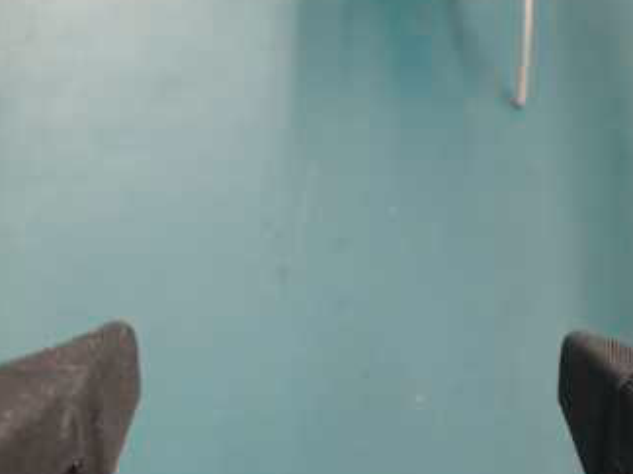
Seen from the camera, the spot at pixel [307, 53] lies at a depth of 327 millimetres.
Relative to the camera, the spot at pixel [413, 114] sits at a depth of 318 millimetres.
The actual distance between the spot at pixel [401, 209] and the spot at pixel [608, 250] is close to 51 millimetres.
